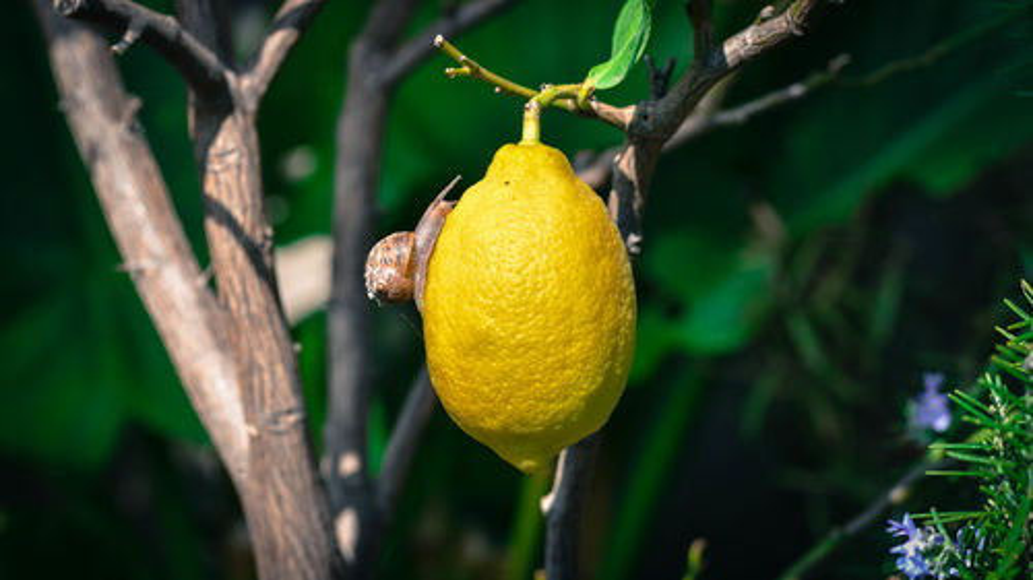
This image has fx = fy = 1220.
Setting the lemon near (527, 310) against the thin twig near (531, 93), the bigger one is the lemon.
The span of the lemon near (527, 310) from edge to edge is 2 inches.
